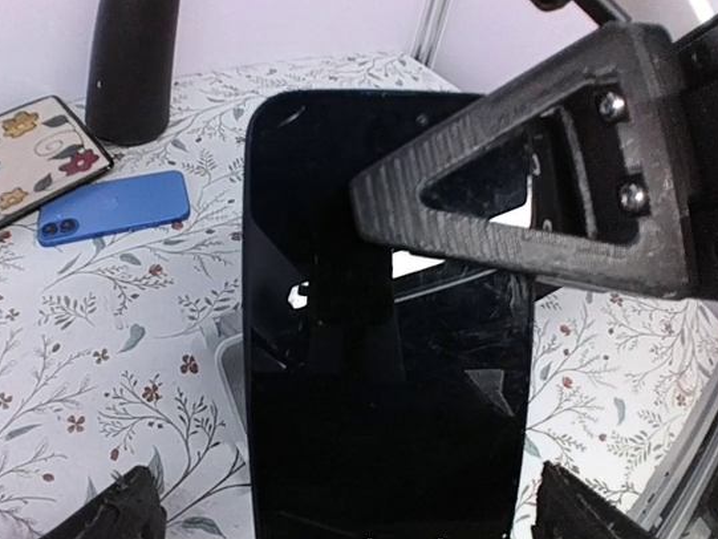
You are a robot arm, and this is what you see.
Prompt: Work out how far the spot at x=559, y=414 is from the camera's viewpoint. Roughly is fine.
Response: 327mm

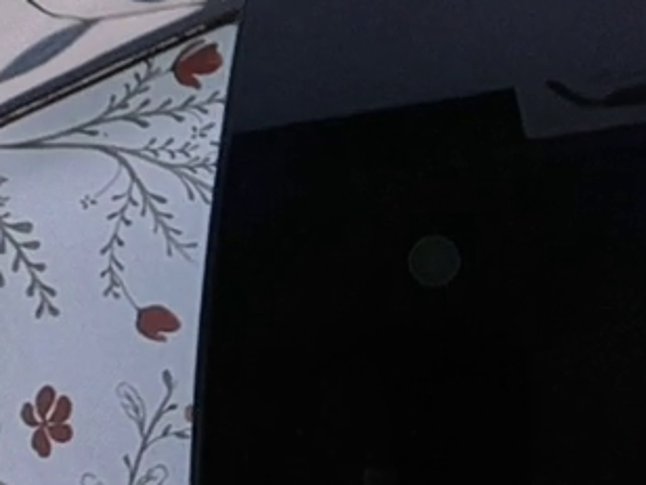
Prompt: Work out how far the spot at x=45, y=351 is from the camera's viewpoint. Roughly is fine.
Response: 179mm

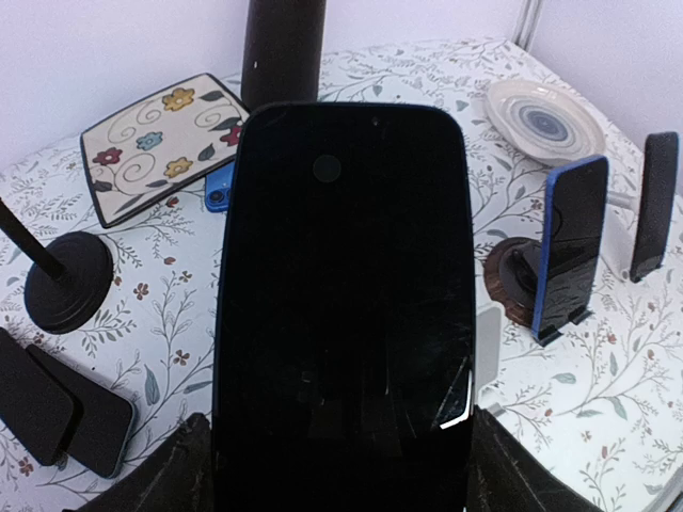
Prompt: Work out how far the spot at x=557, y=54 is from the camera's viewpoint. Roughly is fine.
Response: 559mm

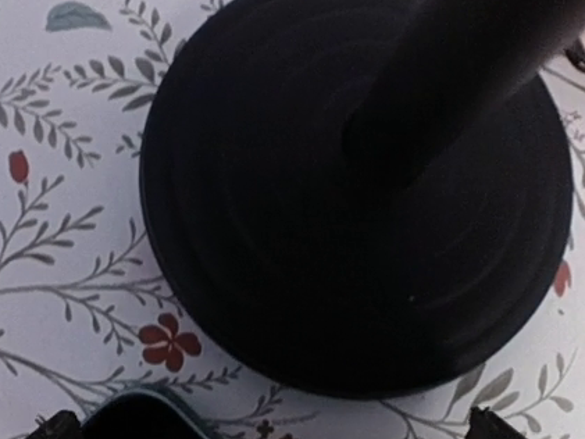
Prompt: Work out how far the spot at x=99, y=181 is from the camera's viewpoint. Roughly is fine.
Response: 117mm

